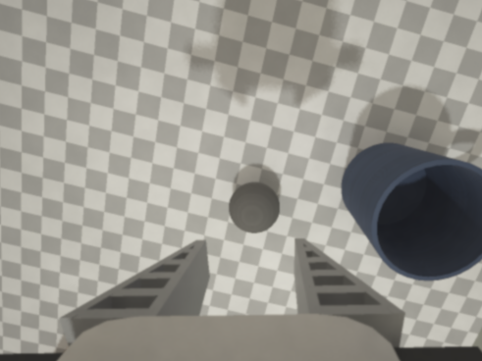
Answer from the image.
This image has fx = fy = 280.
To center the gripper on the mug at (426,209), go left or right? right
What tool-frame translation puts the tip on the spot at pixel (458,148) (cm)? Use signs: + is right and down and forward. (16.7, -1.8, 14.0)
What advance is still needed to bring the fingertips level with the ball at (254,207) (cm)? 10.0
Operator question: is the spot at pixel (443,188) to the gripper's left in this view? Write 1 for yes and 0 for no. 0
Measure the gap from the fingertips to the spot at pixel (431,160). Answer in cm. 11.5
